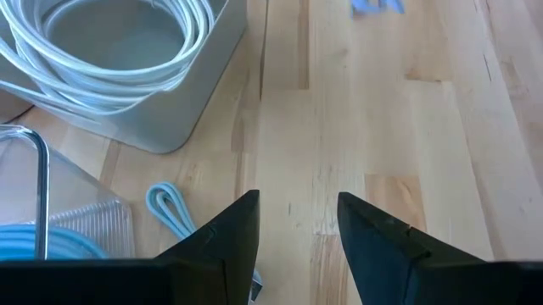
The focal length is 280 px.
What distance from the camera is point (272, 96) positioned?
252 mm

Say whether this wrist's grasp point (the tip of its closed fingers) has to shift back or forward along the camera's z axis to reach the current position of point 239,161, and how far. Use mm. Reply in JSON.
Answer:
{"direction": "forward", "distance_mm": 120}

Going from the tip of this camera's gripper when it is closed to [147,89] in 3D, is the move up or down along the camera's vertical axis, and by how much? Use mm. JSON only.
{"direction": "up", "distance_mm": 66}

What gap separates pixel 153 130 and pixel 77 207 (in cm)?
9.2

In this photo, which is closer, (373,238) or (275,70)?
(373,238)

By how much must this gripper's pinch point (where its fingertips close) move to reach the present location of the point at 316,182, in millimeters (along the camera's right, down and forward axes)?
(24, 3, 110)

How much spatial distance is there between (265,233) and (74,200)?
15.9 centimetres

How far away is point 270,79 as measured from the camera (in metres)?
0.259

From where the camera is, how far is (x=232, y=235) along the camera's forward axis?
7.0 centimetres

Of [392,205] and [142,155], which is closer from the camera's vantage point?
[392,205]

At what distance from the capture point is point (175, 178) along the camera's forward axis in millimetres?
226

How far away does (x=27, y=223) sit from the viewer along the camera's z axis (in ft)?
0.705

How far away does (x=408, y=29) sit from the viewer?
27.5 centimetres

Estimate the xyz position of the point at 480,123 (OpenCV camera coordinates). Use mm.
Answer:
(177, -27, 233)

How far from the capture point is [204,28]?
216 mm

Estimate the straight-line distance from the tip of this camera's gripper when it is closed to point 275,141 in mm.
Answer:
129

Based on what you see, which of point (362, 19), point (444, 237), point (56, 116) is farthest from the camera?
point (362, 19)

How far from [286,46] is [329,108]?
0.269ft

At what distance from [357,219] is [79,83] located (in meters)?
0.197

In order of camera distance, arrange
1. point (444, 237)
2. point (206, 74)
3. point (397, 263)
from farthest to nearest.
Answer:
point (206, 74), point (444, 237), point (397, 263)

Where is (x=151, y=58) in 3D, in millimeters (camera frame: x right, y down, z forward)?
(-122, -97, 272)

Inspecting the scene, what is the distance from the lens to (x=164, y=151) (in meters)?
0.232

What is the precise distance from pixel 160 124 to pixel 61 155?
10.8 centimetres

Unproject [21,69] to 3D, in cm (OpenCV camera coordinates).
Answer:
(-15.9, -5.4, 17.2)

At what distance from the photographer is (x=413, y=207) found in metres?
0.209

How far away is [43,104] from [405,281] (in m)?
0.239

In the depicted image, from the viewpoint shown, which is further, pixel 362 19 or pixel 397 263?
pixel 362 19
